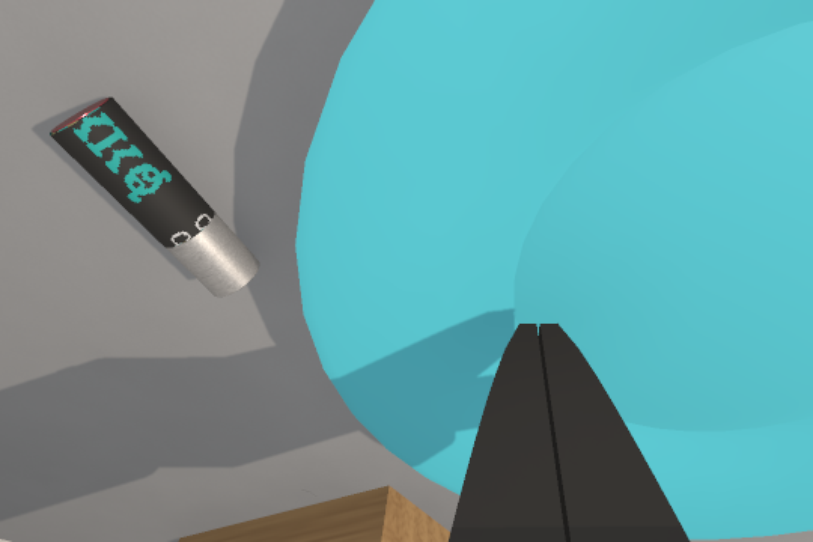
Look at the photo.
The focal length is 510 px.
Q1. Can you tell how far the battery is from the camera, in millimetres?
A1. 114 mm.

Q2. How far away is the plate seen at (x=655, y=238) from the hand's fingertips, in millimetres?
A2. 42 mm.

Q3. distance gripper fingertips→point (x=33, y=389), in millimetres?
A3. 183 mm.

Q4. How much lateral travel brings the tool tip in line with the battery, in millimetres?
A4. 88 mm to the left.

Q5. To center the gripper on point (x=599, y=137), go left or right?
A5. Right.

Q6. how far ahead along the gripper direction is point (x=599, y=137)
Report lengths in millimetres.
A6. 9 mm.

